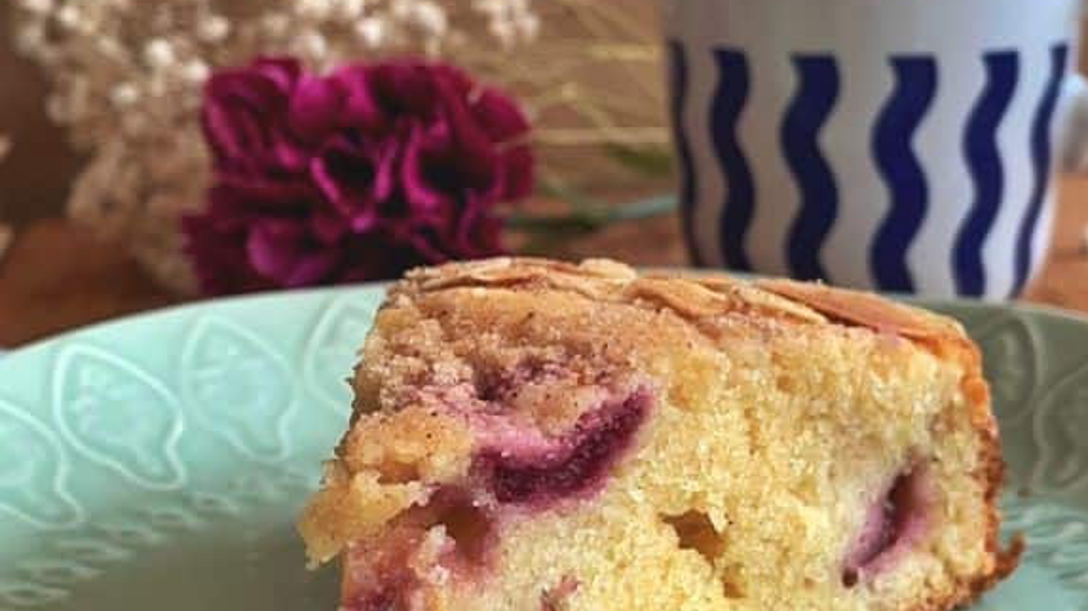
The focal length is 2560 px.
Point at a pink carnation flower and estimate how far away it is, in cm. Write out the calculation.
Pixel: (352, 171)
Edge pixels: (185, 221), (523, 145)
Apparent size = sqrt((523 - 185)**2 + (221 - 145)**2) = 346 px
Real size ~ 6.5 cm
Distance from the camera = focal length * real size / apparent size = 2560 * 6.5 / 346 = 48.1 cm
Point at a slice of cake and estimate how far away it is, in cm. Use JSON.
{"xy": [621, 528], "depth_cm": 35.4}
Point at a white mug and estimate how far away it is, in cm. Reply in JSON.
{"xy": [902, 82], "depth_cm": 46.1}
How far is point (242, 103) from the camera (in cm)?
47.9
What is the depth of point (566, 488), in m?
0.35
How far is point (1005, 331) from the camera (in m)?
0.43
